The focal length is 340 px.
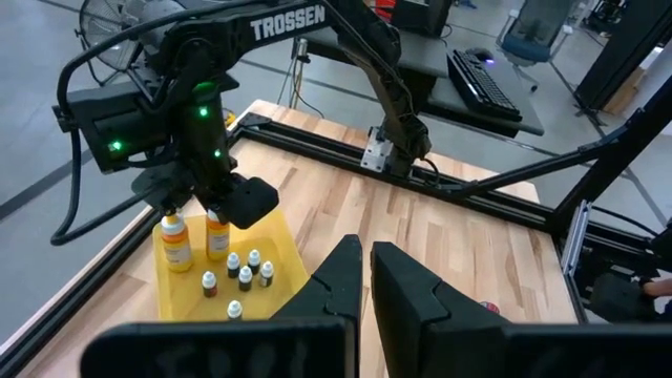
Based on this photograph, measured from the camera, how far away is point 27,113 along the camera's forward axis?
78.78 inches

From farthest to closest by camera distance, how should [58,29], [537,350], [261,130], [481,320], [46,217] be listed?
[58,29] → [46,217] → [261,130] → [481,320] → [537,350]

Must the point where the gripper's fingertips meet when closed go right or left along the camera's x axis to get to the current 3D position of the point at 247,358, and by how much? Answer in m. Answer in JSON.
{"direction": "left", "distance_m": 0.020}

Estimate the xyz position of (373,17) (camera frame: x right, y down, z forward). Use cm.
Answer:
(4.2, -21.6, 41.7)

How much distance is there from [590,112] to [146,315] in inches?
166.41

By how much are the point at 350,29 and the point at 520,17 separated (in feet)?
12.602

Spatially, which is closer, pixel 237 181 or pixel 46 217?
pixel 237 181

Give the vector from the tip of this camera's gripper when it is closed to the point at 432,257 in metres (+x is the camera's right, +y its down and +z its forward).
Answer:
(0.160, 0.101, 0.513)

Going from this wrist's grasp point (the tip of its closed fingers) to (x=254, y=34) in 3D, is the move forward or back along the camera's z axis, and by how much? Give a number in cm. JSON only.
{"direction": "forward", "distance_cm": 22.3}

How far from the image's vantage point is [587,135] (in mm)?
3040

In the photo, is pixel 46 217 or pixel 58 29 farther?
pixel 58 29

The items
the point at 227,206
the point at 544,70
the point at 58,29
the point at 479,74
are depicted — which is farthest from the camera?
the point at 544,70

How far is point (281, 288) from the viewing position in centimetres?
51.8

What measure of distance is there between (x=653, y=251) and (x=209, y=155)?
38.08 inches

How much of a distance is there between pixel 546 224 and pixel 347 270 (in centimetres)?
79.1

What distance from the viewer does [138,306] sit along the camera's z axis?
454 millimetres

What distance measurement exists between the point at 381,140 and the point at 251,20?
497 millimetres

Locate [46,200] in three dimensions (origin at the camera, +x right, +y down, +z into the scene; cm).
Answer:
(-137.9, 3.6, 158.7)

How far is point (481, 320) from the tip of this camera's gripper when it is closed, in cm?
5.3

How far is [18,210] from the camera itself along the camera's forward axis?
1516mm

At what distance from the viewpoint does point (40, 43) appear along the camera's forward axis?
2607mm

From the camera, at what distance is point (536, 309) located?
1.903 ft

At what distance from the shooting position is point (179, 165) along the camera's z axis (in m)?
0.366

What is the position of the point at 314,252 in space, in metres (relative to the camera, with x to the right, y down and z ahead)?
(-0.042, 0.102, 0.579)

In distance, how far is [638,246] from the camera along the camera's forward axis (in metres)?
0.826

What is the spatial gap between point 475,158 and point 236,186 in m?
2.306

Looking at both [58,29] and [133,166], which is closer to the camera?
[133,166]
